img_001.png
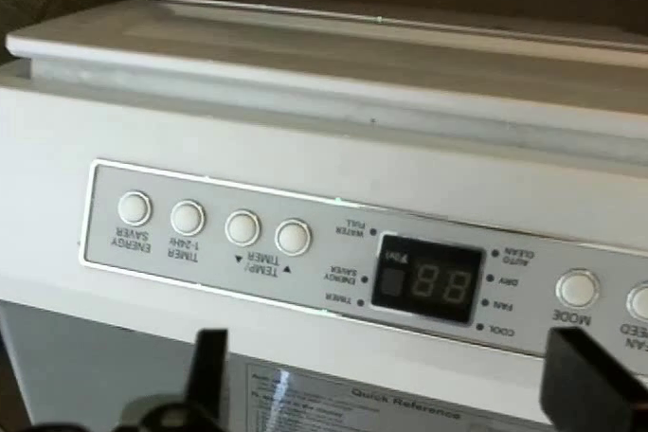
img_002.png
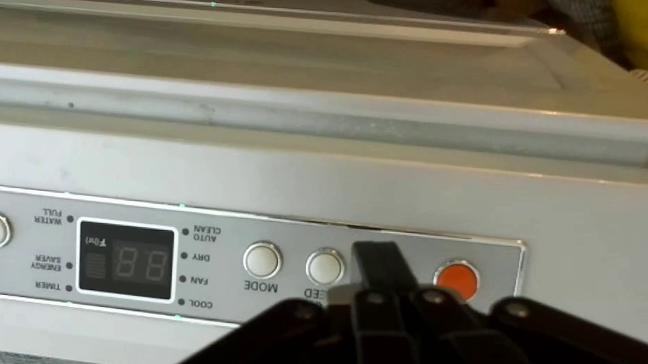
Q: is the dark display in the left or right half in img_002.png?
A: Left
